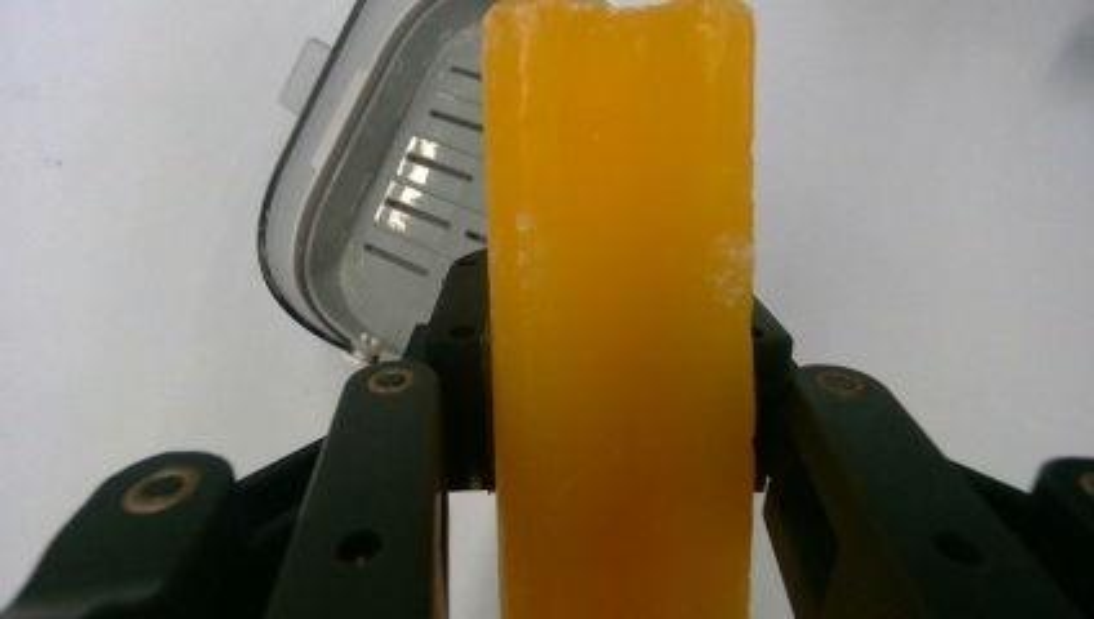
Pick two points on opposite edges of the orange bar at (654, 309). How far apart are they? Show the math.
Physical span ≈ 3.3 cm
Opposite edges: (494, 309), (749, 309)
Span in the image = 749 - 494 = 255 px
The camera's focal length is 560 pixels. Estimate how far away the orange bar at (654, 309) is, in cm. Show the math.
Depth = focal length * physical span / span in the image = 560 * 3.3 / 255 = 7.2 cm
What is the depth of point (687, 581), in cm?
7.5
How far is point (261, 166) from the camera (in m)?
0.21
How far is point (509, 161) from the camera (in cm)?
7.1
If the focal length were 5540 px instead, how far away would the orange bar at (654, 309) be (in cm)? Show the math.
Depth = focal length * physical span / span in the image = 5540 * 3.3 / 255 = 71.7 cm
